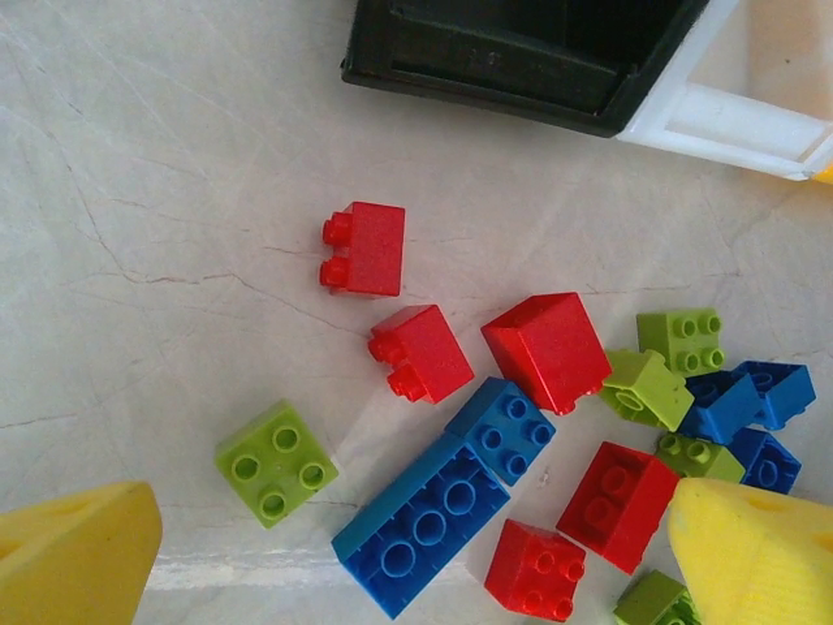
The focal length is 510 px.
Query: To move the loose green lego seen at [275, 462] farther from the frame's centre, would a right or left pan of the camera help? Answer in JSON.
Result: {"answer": "right"}
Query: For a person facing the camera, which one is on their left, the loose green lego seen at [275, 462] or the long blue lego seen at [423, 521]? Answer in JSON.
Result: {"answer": "the long blue lego"}
